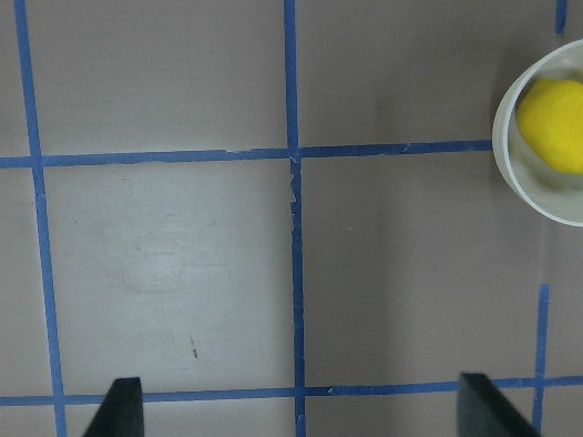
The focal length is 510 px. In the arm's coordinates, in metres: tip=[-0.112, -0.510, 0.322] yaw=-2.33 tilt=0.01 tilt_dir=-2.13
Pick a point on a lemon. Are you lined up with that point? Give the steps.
Lemon: pixel (564, 125)
Spot straight below the gripper: (267, 224)
Error right in the picture ~ 0.244 m
Error up in the picture ~ 0.086 m
Picture right, in the arm's axes = (cos(yaw), sin(yaw)) = (cos(-2.33), sin(-2.33)) = (-0.688, -0.725)
Picture up, in the arm's axes = (-sin(yaw), cos(yaw)) = (0.725, -0.688)
Move = error right * picture right + error up * picture up = 0.244 * (-0.688, -0.725) + 0.086 * (0.725, -0.688) = (-0.106, -0.236) m
Target = tip + move = (-0.112, -0.510) + (-0.106, -0.236) = (-0.218, -0.746) m
Length of the move = sqrt((-0.106)**2 + (-0.236)**2) = 0.259 m
Lined up (within 0.02 m)? 0.259 >= 0.02, so no
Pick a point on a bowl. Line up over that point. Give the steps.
Bowl: pixel (564, 209)
Spot straight below the gripper: (267, 224)
Error right in the picture ~ 0.261 m
Error up in the picture ~ 0.014 m
Picture right, in the arm's axes = (cos(yaw), sin(yaw)) = (cos(-2.33), sin(-2.33)) = (-0.688, -0.725)
Picture up, in the arm's axes = (-sin(yaw), cos(yaw)) = (0.725, -0.688)
Move = error right * picture right + error up * picture up = 0.261 * (-0.688, -0.725) + 0.014 * (0.725, -0.688) = (-0.169, -0.199) m
Target = tip + move = (-0.112, -0.510) + (-0.169, -0.199) = (-0.281, -0.709) m
Length of the move = sqrt((-0.169)**2 + (-0.199)**2) = 0.261 m
Already lined up (within 0.02 m)? 0.261 >= 0.02, so no
